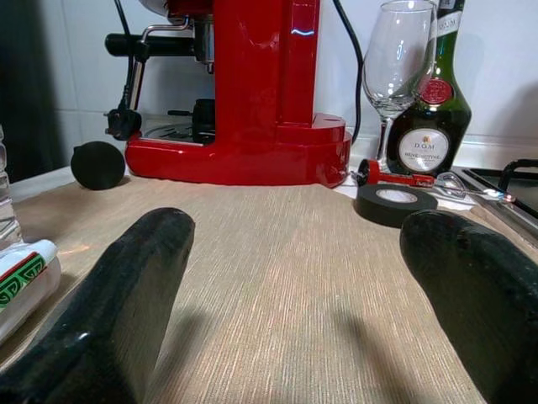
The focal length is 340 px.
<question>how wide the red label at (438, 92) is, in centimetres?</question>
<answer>Roughly 3 centimetres.</answer>
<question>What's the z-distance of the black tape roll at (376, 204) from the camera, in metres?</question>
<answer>Roughly 0.28 metres.</answer>
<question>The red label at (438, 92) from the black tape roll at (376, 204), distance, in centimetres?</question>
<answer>Roughly 20 centimetres.</answer>
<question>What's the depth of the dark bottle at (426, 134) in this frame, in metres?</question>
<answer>Roughly 0.39 metres.</answer>
